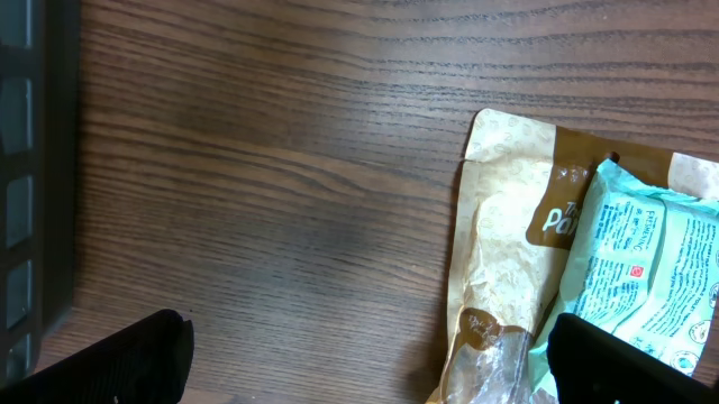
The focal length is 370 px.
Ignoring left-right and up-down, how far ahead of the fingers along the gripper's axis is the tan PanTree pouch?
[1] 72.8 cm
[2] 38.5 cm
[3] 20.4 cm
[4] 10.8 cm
4
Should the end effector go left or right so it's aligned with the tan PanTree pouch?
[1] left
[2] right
2
